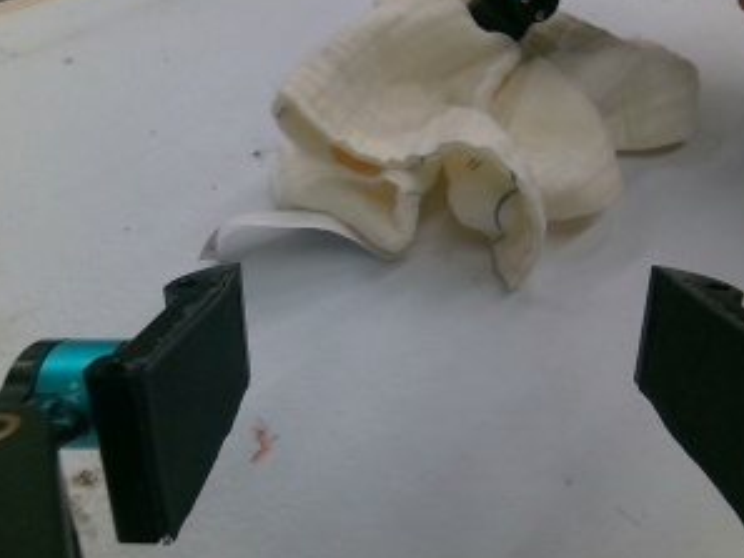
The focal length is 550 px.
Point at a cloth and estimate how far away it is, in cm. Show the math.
Location: (424, 101)
Endpoints: (285, 82), (580, 214)
Size in pixels = √((580 − 285)² + (214 − 82)²) = 323 px
Physical size ≈ 11.9 cm
Depth = focal length × physical size / size in pixels = 550 × 11.9 / 323 = 20.3 cm
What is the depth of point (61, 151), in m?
0.253
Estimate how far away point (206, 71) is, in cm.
29.9
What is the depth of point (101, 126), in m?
0.267
